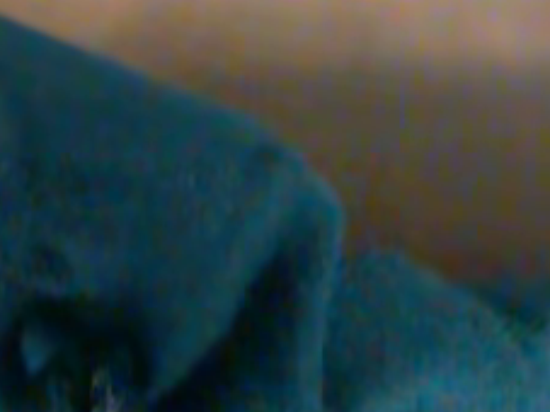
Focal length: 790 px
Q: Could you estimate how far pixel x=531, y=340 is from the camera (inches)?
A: 8.5 inches
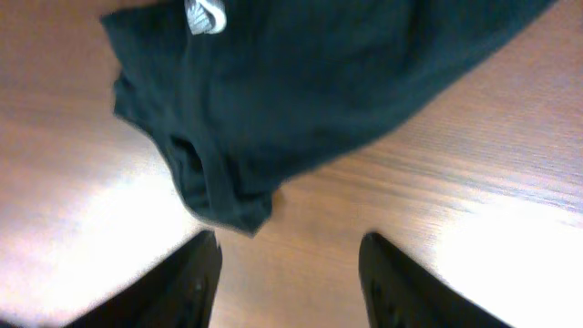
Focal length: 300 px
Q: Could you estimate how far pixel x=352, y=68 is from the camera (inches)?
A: 6.8 inches
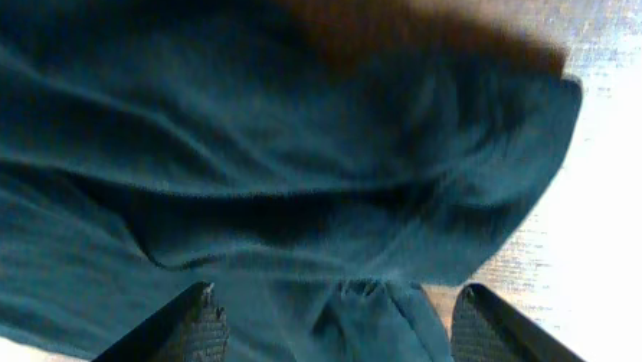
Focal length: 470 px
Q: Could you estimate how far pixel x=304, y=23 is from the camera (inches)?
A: 4.7 inches
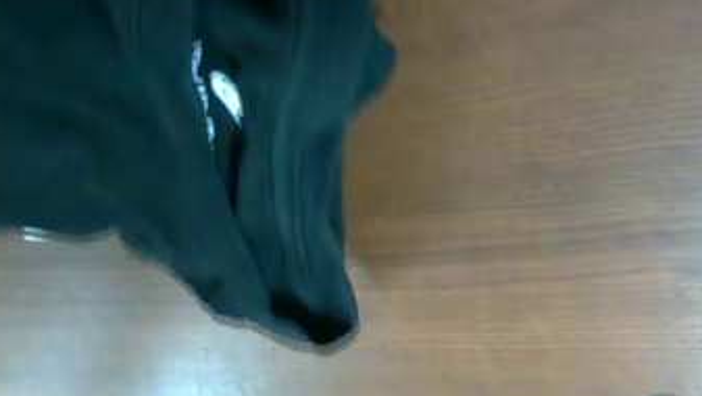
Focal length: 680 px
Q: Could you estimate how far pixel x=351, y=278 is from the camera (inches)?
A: 11.1 inches
